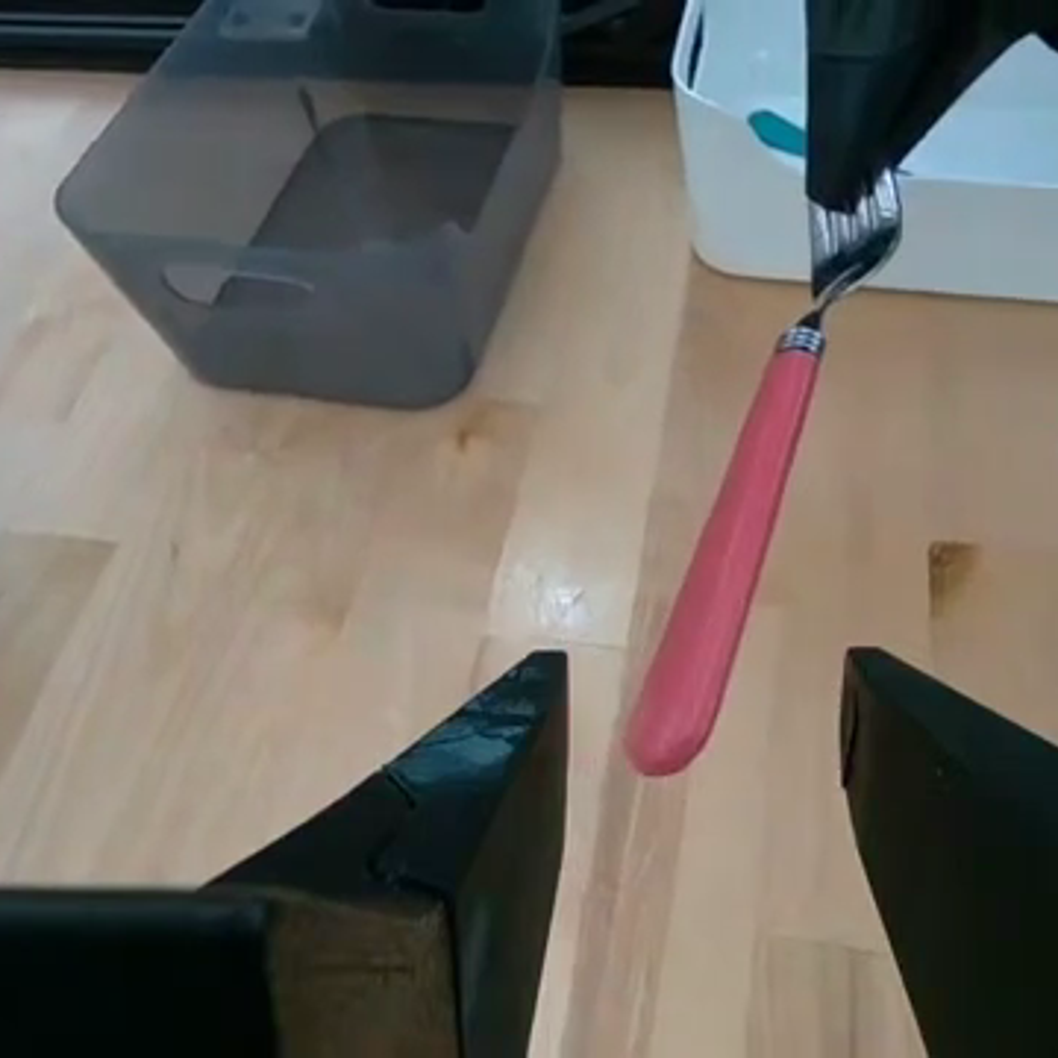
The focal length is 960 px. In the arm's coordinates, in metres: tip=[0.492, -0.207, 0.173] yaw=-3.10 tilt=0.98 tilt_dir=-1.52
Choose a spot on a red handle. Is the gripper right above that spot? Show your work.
Red handle: pixel (686, 680)
Going straight down, the gripper lands at: (657, 999)
Offset right in the image ≈ 0.002 m
Offset up in the image ≈ 0.021 m
Image right, in the arm's axes = (cos(yaw), sin(yaw)) = (cos(-3.10), sin(-3.10)) = (-0.999, -0.042)
Image up, in the arm's axes = (-sin(yaw), cos(yaw)) = (0.042, -0.999)
Move = offset right · image right + offset up · image up = 0.002 · (-0.999, -0.042) + 0.021 · (0.042, -0.999) = (-0.001, -0.021) m
Goal = tip + move = (0.492, -0.207) + (-0.001, -0.021) = (0.491, -0.228) m
Length of the move = √((-0.001)² + (-0.021)²) = 0.021 m
Lined up (within 0.02 m)? 0.021 ≥ 0.02, so no
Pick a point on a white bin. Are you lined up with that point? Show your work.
White bin: pixel (1044, 204)
Going straight down, the gripper lands at: (657, 999)
Offset right in the image ≈ 0.141 m
Offset up in the image ≈ 0.238 m
Image right, in the arm's axes = (cos(yaw), sin(yaw)) = (cos(-3.10), sin(-3.10)) = (-0.999, -0.042)
Image up, in the arm's axes = (-sin(yaw), cos(yaw)) = (0.042, -0.999)
Move = offset right · image right + offset up · image up = 0.141 · (-0.999, -0.042) + 0.238 · (0.042, -0.999) = (-0.131, -0.244) m
Goal = tip + move = (0.492, -0.207) + (-0.131, -0.244) = (0.361, -0.451) m
Length of the move = √((-0.131)² + (-0.244)²) = 0.277 m
Lined up (within 0.02 m)? 0.277 ≥ 0.02, so no
